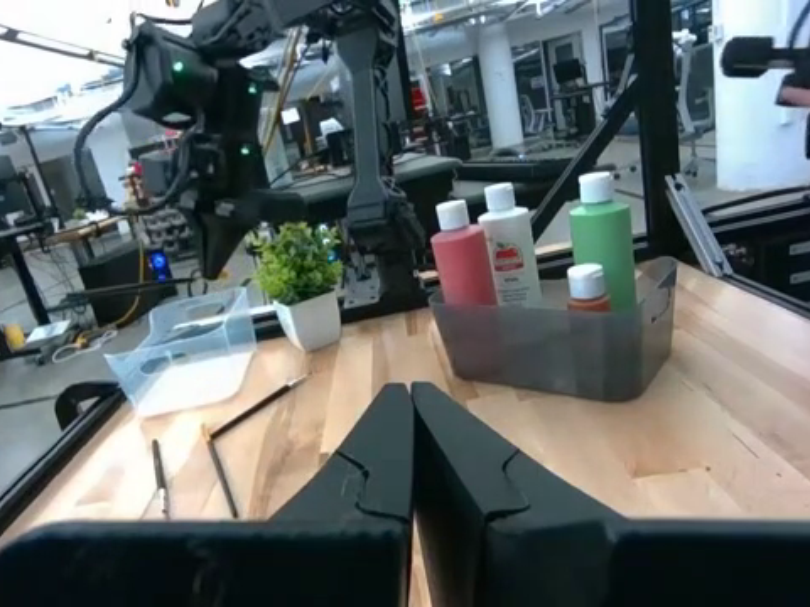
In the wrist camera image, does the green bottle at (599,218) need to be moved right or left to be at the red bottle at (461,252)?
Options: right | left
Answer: left
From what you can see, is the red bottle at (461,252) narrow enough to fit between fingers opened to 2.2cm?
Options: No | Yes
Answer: No
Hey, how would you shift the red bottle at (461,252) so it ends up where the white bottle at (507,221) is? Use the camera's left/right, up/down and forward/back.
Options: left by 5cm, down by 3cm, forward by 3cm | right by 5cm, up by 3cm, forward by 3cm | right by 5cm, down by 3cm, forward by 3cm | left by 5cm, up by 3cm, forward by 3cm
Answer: right by 5cm, up by 3cm, forward by 3cm
